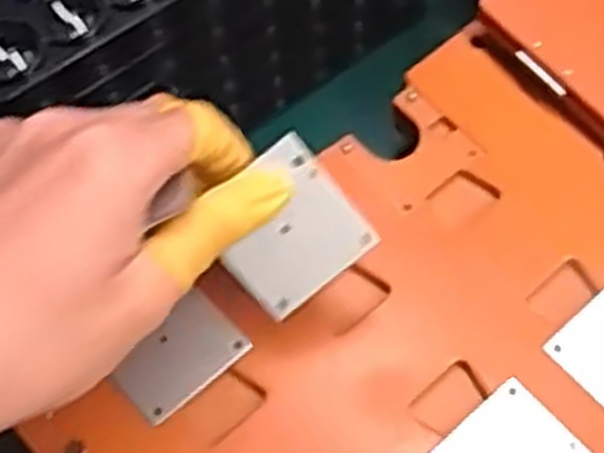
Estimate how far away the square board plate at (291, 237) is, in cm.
31.7
